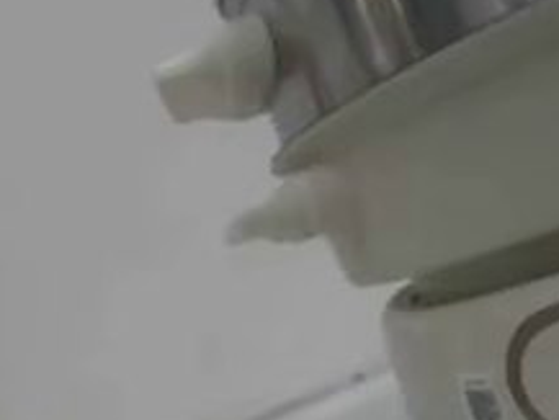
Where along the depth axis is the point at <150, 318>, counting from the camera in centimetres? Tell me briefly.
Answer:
It's about 71.2 cm away.
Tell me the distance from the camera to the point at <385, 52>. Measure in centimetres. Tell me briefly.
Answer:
Around 27.1 cm.
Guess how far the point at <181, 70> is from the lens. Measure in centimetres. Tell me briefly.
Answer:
Roughly 32.5 cm.
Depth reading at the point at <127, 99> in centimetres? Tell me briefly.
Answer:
70.8 cm or so.
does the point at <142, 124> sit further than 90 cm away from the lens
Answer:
no
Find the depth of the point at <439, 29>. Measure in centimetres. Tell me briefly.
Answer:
Roughly 25.5 cm.
